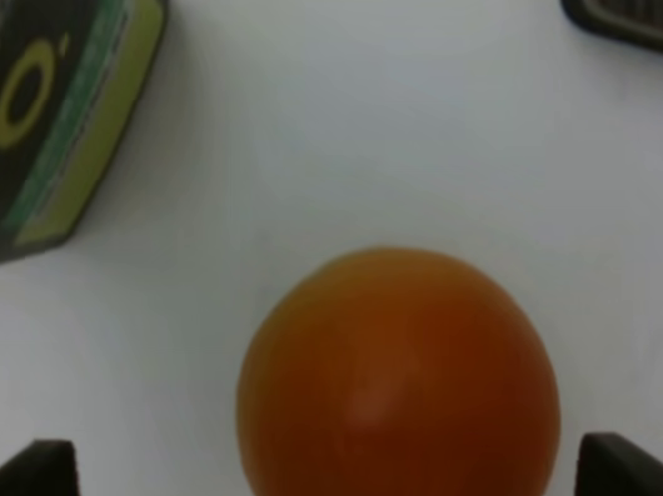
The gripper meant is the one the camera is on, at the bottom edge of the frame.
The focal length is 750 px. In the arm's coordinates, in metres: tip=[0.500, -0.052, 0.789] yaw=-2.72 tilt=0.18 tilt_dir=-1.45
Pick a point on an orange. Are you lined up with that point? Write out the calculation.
Orange: at (400, 417)
Spot straight below the gripper: (309, 358)
Error right in the picture ≈ 0.015 m
Error up in the picture ≈ 0.001 m
Picture right, in the arm's axes = (cos(yaw), sin(yaw)) = (cos(-2.72), sin(-2.72)) = (-0.912, -0.409)
Picture up, in the arm's axes = (-sin(yaw), cos(yaw)) = (0.409, -0.912)
Move = error right · picture right + error up · picture up = 0.015 · (-0.912, -0.409) + 0.001 · (0.409, -0.912) = (-0.013, -0.007) m
Goal = tip + move = (0.500, -0.052) + (-0.013, -0.007) = (0.487, -0.059) m
Distance to move = √((-0.013)² + (-0.007)²) = 0.015 m
Lined up (within 0.02 m)? 0.015 < 0.02, so yes
